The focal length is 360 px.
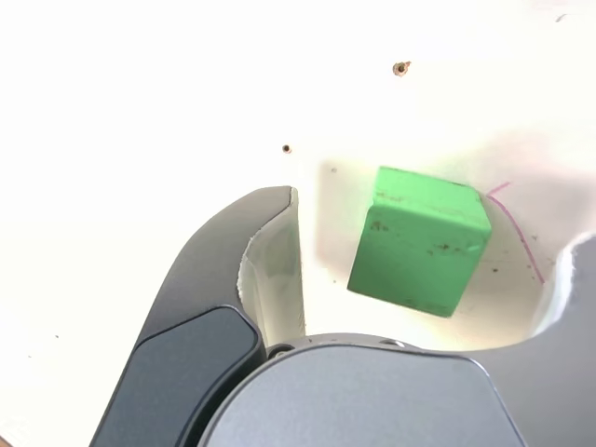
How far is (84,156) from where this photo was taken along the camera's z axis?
0.665ft

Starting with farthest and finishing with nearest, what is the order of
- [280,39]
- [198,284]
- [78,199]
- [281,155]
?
[78,199]
[281,155]
[280,39]
[198,284]

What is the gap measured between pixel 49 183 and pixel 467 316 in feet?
0.815

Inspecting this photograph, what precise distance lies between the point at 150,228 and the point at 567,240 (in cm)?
20.7

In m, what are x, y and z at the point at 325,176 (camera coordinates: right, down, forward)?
(0.014, -0.022, 0.167)

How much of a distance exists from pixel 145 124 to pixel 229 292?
0.138 metres

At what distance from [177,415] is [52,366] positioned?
1.123ft

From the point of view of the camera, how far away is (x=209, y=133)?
174mm

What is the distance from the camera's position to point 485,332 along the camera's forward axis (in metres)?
0.180

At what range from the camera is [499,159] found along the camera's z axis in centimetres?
14.2

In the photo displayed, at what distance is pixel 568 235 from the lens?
14.8 centimetres

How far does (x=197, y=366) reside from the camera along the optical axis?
0.063 m

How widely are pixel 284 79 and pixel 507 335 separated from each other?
0.160 m

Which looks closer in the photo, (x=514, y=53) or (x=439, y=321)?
(x=514, y=53)

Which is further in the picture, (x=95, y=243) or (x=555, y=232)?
(x=95, y=243)

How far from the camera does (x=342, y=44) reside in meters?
0.140

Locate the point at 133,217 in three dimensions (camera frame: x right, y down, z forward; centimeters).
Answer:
(-9.5, -0.4, 21.2)

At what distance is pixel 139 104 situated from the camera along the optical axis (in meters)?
0.178

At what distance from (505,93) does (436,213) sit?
0.175ft

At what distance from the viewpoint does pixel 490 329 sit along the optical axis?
0.583 feet

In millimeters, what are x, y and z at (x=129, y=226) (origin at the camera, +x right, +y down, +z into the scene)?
(-99, 2, 217)

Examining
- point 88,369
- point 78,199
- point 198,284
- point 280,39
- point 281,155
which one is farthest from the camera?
point 88,369
